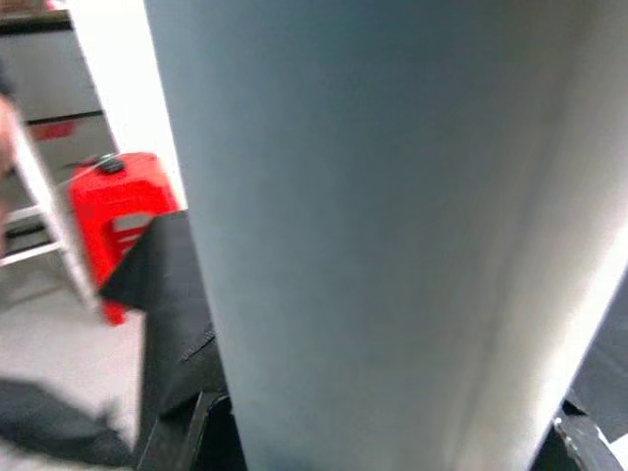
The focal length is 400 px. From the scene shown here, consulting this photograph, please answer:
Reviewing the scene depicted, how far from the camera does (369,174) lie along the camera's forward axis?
0.138ft

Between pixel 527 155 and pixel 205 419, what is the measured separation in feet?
0.185

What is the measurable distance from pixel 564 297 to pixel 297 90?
4.1cm

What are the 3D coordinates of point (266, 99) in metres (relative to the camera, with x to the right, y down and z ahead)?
(-0.005, -0.014, 0.042)

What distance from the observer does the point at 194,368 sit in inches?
2.65

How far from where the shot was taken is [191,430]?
6.0cm

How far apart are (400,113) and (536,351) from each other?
37 millimetres

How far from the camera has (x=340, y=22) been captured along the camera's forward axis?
0.037 meters

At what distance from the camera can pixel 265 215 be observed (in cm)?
4.8

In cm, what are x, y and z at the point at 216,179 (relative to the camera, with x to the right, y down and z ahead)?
(-1.2, -0.6, 4.9)

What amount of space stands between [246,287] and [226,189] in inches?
0.54

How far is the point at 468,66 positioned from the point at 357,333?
0.033m

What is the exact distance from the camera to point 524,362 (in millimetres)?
53

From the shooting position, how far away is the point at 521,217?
1.68 inches

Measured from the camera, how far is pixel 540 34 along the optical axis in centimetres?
3.5

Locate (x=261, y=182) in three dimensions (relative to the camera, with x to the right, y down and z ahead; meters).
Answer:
(-0.006, -0.006, 0.046)

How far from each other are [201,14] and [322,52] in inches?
0.52

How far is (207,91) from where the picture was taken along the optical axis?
0.144 feet
